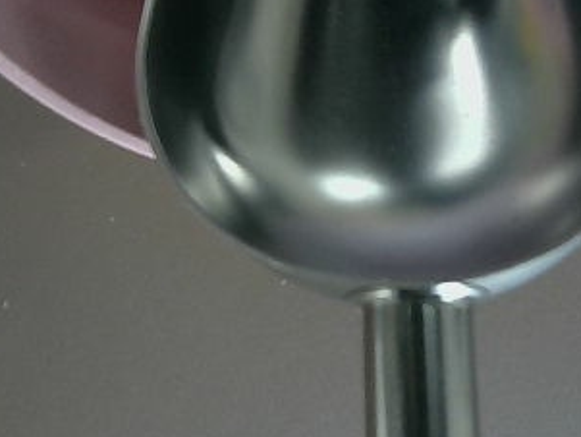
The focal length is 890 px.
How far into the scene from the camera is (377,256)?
0.391ft

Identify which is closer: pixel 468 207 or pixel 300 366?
pixel 468 207

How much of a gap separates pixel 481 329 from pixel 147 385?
110 mm

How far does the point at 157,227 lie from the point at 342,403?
85 mm

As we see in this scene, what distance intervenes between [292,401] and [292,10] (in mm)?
191

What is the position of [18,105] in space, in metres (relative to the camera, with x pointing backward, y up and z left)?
(-0.261, 0.033, 0.078)

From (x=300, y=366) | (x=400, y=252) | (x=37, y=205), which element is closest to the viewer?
(x=400, y=252)

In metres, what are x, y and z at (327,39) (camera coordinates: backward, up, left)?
(-0.124, 0.025, -0.005)

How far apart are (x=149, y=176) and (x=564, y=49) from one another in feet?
0.552

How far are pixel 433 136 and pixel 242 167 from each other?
1.09 inches

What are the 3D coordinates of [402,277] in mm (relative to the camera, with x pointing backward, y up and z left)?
(-118, -8, -15)

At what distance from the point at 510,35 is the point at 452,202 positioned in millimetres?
25

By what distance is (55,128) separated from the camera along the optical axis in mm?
264

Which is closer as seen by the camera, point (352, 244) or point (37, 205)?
point (352, 244)

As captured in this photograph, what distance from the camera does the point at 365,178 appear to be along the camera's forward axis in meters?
0.120

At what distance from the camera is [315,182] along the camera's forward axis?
123mm

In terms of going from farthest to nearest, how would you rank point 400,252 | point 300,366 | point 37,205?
point 300,366, point 37,205, point 400,252

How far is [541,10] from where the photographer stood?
124 millimetres

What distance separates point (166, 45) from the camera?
0.137 m

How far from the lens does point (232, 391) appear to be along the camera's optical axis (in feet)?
0.958

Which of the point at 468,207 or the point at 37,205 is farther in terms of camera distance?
the point at 37,205

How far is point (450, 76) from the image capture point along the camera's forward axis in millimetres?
121

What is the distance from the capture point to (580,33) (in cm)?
12.6
